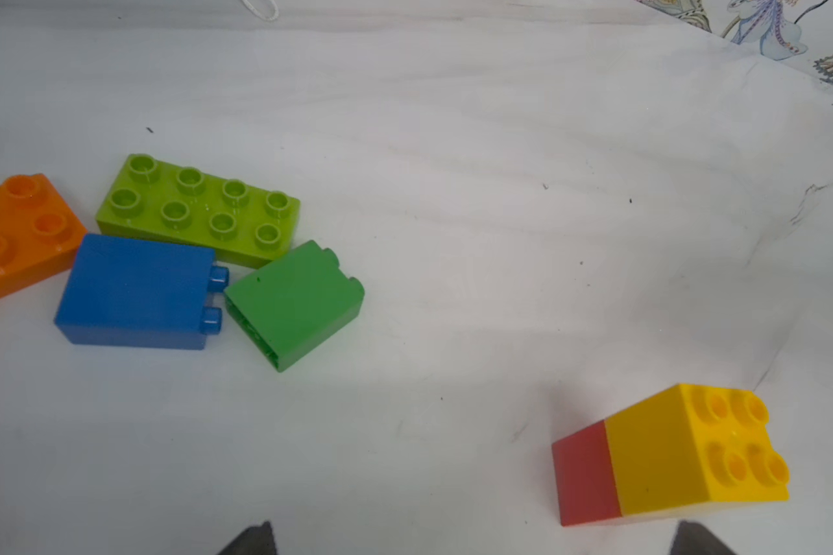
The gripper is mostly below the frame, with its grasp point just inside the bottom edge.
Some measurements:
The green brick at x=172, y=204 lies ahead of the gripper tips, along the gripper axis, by 9.8 cm.
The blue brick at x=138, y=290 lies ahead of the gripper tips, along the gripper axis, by 6.6 cm.
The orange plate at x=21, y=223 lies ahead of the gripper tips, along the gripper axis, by 7.7 cm.
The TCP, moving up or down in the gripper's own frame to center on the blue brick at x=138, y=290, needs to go 2.8 cm up.
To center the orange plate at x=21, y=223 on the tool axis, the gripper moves 14.9 cm to the left and 4.6 cm up.
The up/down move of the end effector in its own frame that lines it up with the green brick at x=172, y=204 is 4.6 cm up.
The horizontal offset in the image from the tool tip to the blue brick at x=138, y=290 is 11.0 cm to the left.
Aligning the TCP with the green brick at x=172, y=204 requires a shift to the left.
